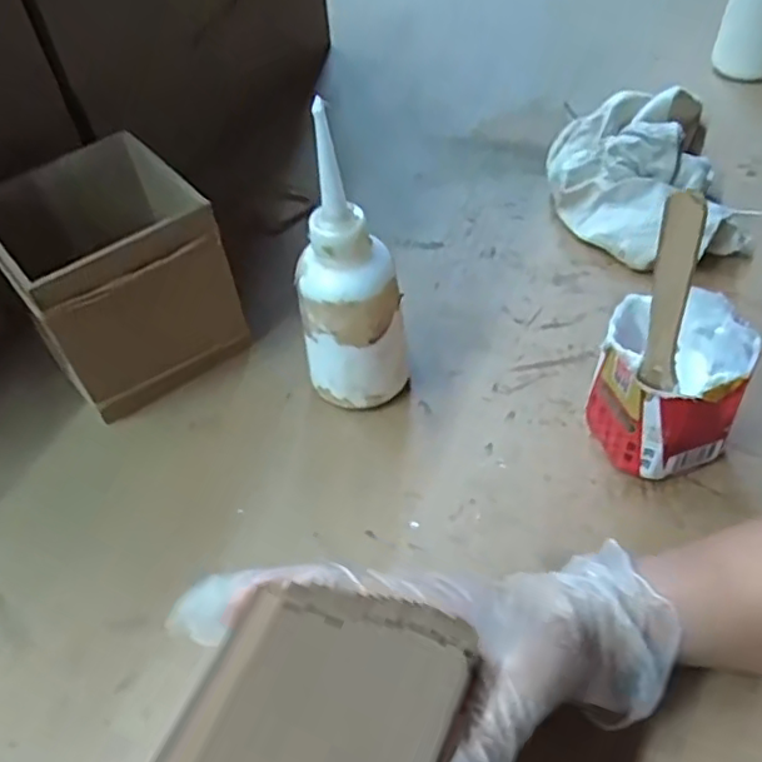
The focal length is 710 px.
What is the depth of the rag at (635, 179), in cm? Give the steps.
Edge pixels: (595, 108), (652, 269)
Real size ≈ 12.4 cm
Size in the image = √((652 − 595)² + (269 − 108)²) = 171 px
Depth = focal length × real size / size in the image = 710 × 12.4 / 171 = 51.5 cm
